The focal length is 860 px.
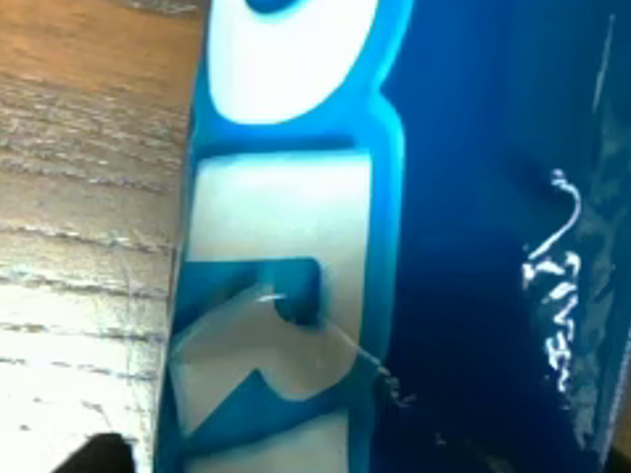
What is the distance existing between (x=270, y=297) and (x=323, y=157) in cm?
1.3

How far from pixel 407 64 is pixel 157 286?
5.0 centimetres

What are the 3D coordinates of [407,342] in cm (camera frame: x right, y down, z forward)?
(0.8, 0.9, 7.1)

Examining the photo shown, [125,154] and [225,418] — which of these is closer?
[225,418]

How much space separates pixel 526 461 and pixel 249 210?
1.24 inches

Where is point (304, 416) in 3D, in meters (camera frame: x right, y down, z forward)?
(-0.001, 0.015, 0.073)

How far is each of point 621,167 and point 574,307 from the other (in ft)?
0.039

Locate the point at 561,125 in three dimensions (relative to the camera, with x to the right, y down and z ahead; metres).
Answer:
(0.019, -0.009, 0.067)

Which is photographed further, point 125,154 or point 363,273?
point 125,154

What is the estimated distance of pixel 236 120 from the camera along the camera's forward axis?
76 millimetres

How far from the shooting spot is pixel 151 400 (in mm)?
108

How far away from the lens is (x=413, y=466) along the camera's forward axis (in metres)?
0.071

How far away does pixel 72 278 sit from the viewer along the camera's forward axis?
0.348 feet

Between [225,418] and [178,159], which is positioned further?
[178,159]

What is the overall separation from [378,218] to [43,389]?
0.192 ft

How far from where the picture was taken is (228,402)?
0.077m

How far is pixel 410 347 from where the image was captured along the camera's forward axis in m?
0.071

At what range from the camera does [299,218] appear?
72mm

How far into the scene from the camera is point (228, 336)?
0.077 metres

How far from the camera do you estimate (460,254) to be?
6.9 centimetres
